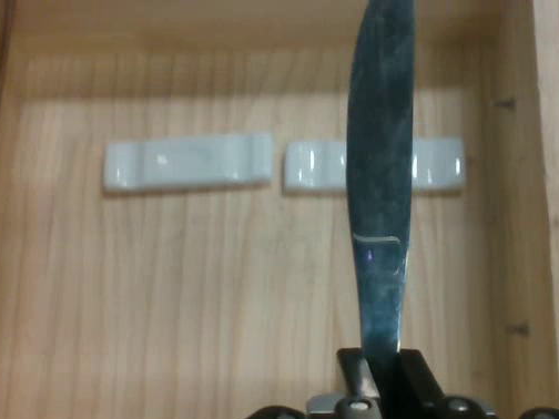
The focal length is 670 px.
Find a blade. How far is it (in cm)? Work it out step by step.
Position in the image: (382, 200)
Edges: (348, 199), (410, 200)
Span in pixels = √((410 - 348)² + (200 - 199)²) = 62 px
Real span ≈ 1.5 cm
Distance = focal length · real span / span in pixels = 670 · 1.5 / 62 = 16.2 cm
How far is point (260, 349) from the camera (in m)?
0.416
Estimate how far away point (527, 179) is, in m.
0.360
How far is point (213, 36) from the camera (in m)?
0.458
